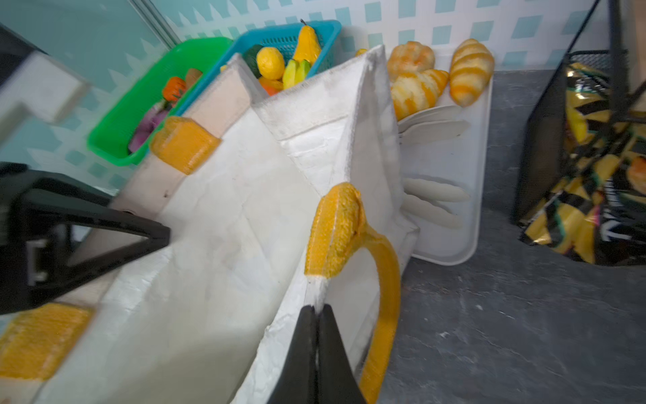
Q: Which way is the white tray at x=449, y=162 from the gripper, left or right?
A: Right, as far as I can tell.
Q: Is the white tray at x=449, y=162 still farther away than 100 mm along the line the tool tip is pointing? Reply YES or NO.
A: YES
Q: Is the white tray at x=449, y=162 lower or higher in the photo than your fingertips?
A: The white tray at x=449, y=162 is higher in the photo.
